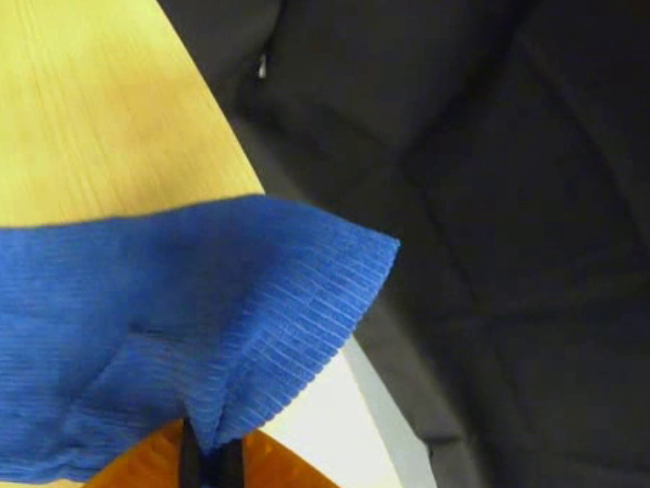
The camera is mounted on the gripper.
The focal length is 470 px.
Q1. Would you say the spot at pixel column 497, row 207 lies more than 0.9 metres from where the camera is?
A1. No

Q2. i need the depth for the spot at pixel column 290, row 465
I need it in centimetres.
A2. 10.6 centimetres

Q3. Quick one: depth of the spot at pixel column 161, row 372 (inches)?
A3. 6.2 inches

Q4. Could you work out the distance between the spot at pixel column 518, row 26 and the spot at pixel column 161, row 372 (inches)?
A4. 20.3 inches

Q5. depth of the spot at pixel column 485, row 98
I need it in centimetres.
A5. 52.9 centimetres

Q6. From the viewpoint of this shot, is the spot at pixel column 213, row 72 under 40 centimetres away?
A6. No

